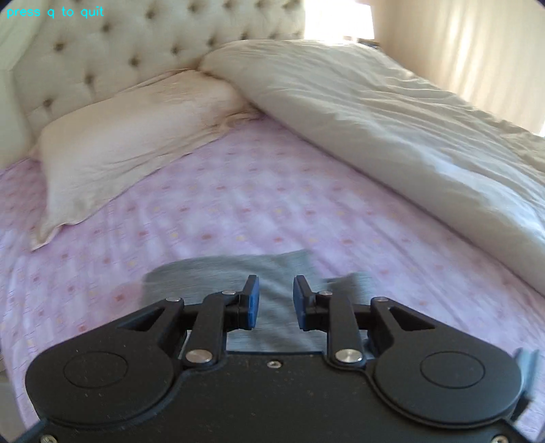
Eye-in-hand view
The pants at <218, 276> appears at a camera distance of 13 in.
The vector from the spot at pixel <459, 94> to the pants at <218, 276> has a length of 82 in.
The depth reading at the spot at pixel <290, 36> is 38 in.
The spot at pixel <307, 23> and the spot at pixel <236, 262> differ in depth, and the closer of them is the spot at pixel <236, 262>.
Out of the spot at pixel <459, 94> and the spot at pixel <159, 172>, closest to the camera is the spot at pixel <159, 172>.
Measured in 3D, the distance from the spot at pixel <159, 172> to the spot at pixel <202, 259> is 11 in.
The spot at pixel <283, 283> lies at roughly 13 in from the camera.
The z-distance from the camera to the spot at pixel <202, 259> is 14 in.
